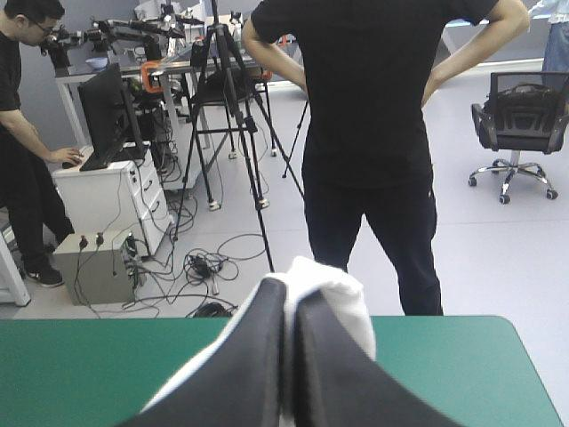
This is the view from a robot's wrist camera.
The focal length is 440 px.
larger camera distance the spot at pixel (350, 345) or the spot at pixel (564, 311):
the spot at pixel (564, 311)
farther target (the spot at pixel (420, 383), the spot at pixel (524, 210)):
the spot at pixel (524, 210)
point-to-point distance the spot at pixel (420, 383)–the spot at pixel (350, 345):
74cm
